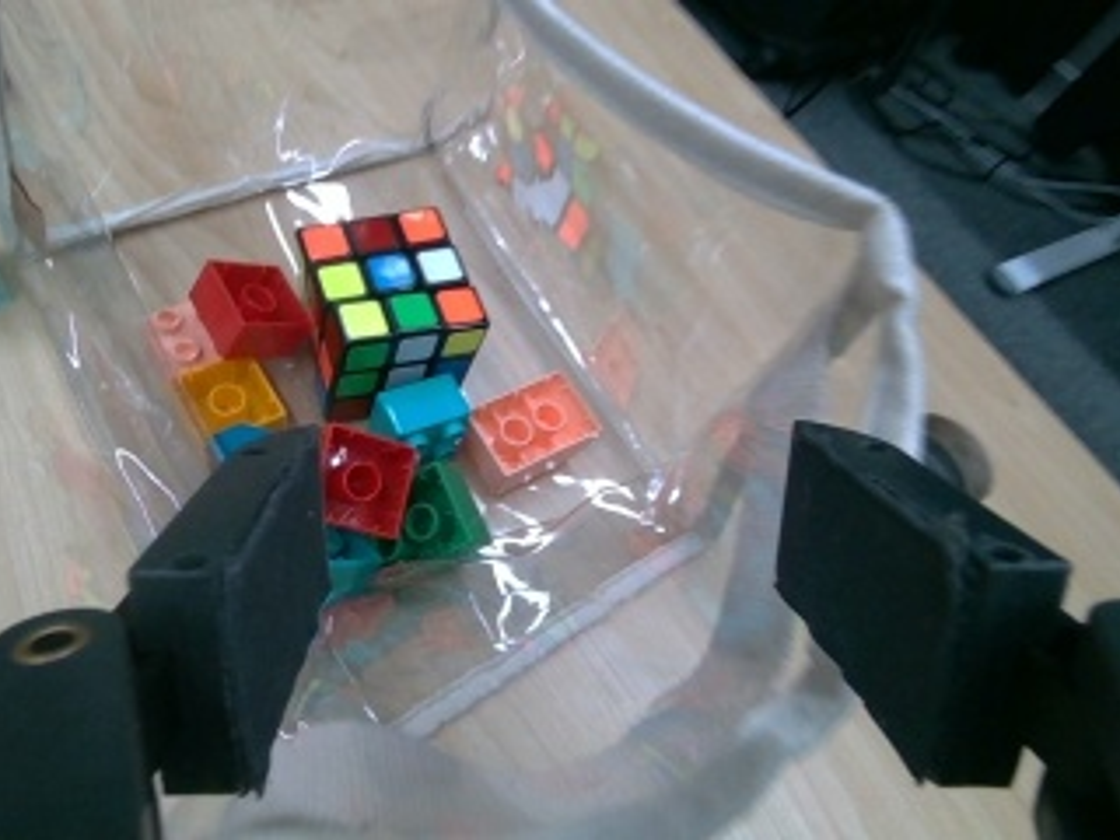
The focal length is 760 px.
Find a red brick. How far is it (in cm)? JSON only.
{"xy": [369, 477], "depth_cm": 25.3}
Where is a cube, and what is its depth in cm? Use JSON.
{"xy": [390, 306], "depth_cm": 26.8}
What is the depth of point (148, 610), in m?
0.064
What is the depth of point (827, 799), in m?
0.281
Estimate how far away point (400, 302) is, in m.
0.270
